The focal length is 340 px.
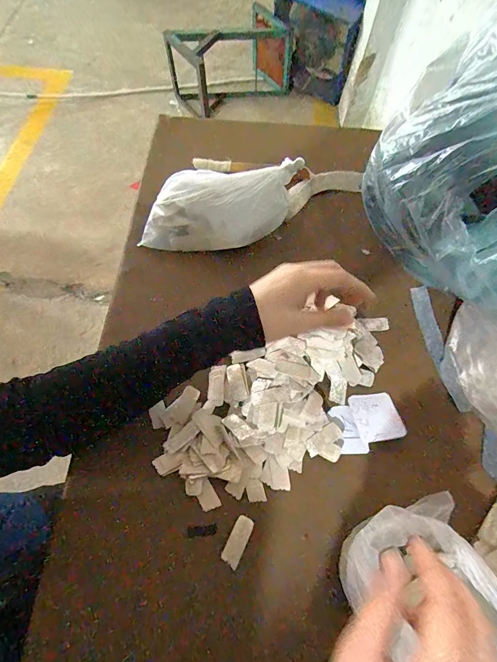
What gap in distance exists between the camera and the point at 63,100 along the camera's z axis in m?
1.53

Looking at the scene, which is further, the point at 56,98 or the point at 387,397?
the point at 56,98

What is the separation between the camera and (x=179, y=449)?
352 mm

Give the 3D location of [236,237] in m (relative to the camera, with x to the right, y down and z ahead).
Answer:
(-0.016, -0.125, 0.455)

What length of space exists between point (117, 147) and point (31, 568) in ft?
5.22

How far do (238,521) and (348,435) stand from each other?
144mm

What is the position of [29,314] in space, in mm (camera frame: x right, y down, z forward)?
(-779, -59, 1213)

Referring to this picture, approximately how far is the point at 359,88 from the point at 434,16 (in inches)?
16.21

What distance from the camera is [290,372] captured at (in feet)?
1.25

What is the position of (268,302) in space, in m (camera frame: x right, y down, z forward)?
(0.017, -0.024, 0.295)

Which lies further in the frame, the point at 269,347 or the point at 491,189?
the point at 269,347

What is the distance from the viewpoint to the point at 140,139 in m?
1.51

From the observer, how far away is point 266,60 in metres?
1.49

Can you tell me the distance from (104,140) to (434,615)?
1.76 metres

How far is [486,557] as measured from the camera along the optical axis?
12.36 inches

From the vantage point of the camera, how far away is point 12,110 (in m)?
1.51

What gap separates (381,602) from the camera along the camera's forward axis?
19.3 centimetres

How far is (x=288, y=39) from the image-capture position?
4.675 feet

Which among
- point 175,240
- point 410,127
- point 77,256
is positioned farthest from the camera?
point 77,256

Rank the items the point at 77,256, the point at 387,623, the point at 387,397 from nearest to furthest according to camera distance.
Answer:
the point at 387,623 → the point at 387,397 → the point at 77,256

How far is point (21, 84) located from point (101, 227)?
0.78m

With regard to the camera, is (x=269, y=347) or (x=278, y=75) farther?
(x=278, y=75)

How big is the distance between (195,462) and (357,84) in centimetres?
165.0
